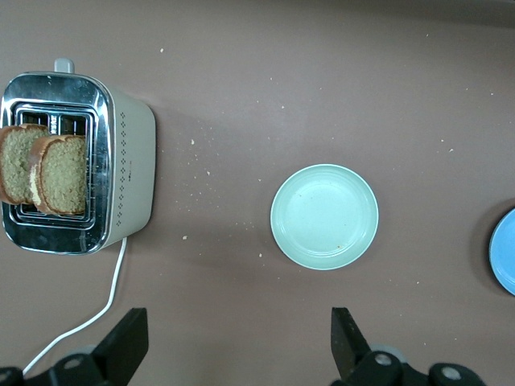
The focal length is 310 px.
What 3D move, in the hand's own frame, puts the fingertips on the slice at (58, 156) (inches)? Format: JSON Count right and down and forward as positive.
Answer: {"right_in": -9.7, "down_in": -3.6, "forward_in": 9.4}
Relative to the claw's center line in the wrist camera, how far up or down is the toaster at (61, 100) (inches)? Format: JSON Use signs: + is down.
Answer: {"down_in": -6.6}
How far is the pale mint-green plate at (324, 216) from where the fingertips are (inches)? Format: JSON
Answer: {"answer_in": 17.6}
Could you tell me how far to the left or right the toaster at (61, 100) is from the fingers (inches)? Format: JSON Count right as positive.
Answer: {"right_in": -9.9}
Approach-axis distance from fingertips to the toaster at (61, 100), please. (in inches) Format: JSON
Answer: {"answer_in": 10.2}
